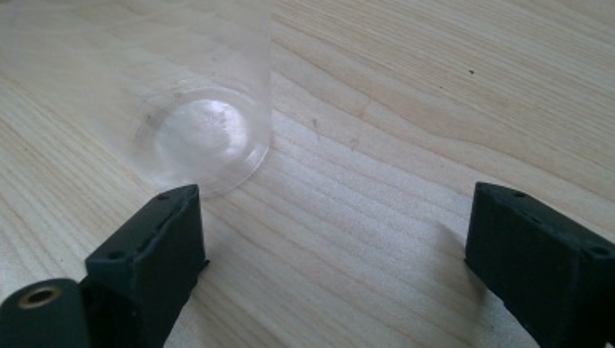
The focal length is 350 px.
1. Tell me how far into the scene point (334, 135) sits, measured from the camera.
124 millimeters
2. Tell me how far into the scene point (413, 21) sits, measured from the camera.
155 millimeters
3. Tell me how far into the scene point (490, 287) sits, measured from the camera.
79 millimeters
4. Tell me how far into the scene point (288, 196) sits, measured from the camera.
112 millimeters
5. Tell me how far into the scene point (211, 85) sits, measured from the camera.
134 millimeters
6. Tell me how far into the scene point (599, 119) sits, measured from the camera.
128 millimeters
